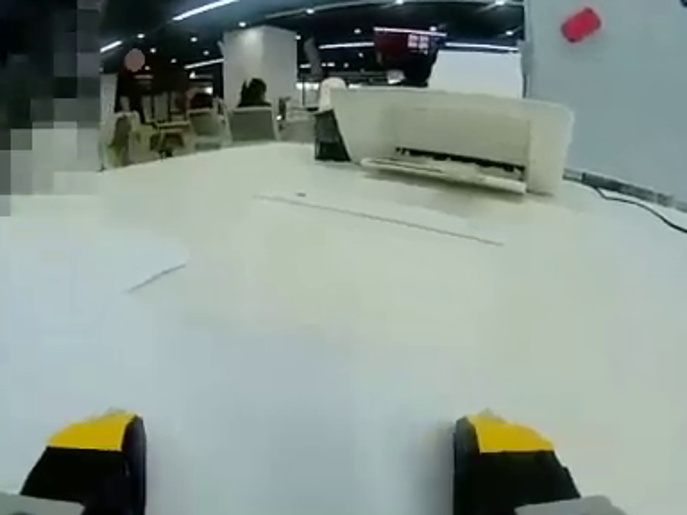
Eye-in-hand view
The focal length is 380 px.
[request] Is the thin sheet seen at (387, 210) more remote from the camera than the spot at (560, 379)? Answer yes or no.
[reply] yes
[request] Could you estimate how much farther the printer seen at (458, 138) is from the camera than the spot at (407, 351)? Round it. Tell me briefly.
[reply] Around 43 cm deeper.
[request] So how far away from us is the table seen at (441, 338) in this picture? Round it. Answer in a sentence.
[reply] It's about 18 cm away.
